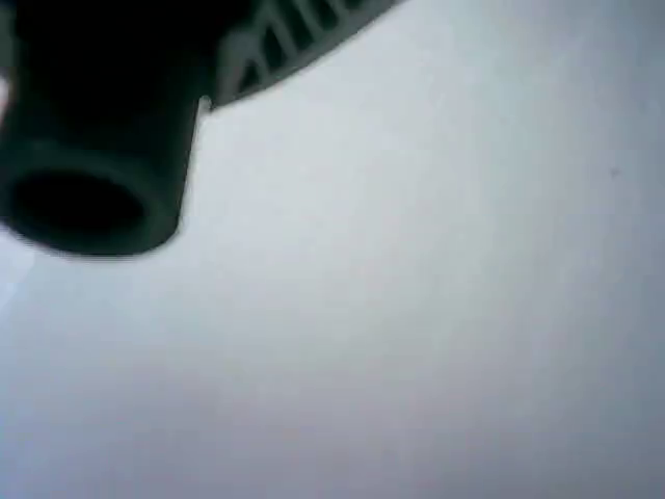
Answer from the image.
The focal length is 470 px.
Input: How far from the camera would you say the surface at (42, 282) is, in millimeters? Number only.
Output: 193
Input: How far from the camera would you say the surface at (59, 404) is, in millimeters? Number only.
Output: 202
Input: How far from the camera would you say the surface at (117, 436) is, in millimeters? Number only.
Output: 207
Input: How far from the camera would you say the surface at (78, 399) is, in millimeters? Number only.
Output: 202
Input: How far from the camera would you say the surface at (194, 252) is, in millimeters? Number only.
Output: 198
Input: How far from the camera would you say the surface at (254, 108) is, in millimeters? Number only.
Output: 191
